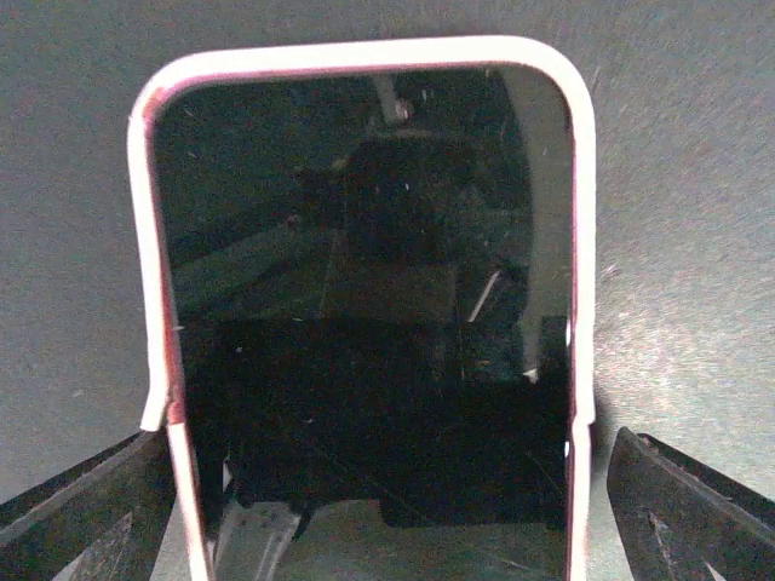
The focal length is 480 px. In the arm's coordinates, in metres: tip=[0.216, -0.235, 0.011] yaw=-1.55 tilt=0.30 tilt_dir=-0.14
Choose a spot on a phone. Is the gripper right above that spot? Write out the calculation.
Phone: pixel (365, 214)
Going straight down, the gripper lands at: (391, 458)
Offset right in the picture: about -0.006 m
Offset up in the picture: about 0.048 m
Picture right, in the arm's axes = (cos(yaw), sin(yaw)) = (cos(-1.55), sin(-1.55)) = (0.021, -1.000)
Picture up, in the arm's axes = (-sin(yaw), cos(yaw)) = (1.000, 0.021)
Move = offset right * picture right + offset up * picture up = -0.006 * (0.021, -1.000) + 0.048 * (1.000, 0.021) = (0.048, 0.007) m
New position = tip + move = (0.216, -0.235) + (0.048, 0.007) = (0.264, -0.228) m
Length of the move = sqrt(0.048^2 + 0.007^2) = 0.049 m
Lined up (within 0.02 m)? 0.049 >= 0.02, so no
